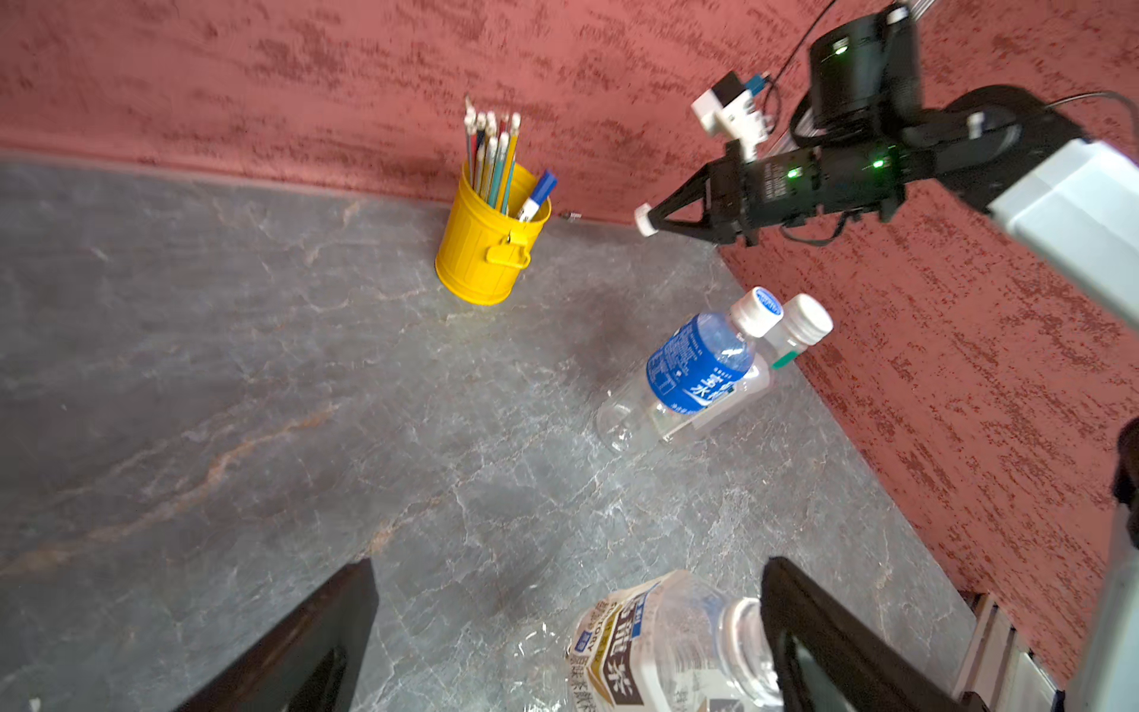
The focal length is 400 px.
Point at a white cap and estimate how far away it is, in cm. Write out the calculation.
Location: (757, 312)
Endpoints: (739, 327), (774, 297)
Apparent size = √((774 − 739)² + (327 − 297)²) = 46 px
Actual size ≈ 3.5 cm
Distance = focal length × actual size / apparent size = 400 × 3.5 / 46 = 30.4 cm
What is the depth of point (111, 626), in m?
0.209
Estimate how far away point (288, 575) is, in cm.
25.2
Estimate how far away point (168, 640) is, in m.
0.215
